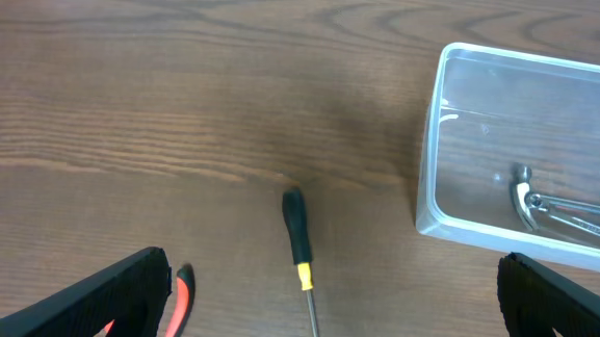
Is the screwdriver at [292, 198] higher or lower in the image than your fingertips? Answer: Higher
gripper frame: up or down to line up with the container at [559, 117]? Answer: Down
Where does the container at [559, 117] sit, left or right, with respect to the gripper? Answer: Right
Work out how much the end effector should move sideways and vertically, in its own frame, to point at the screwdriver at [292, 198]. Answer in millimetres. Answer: Left 44 millimetres, down 129 millimetres
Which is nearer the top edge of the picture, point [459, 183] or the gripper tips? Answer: Point [459, 183]
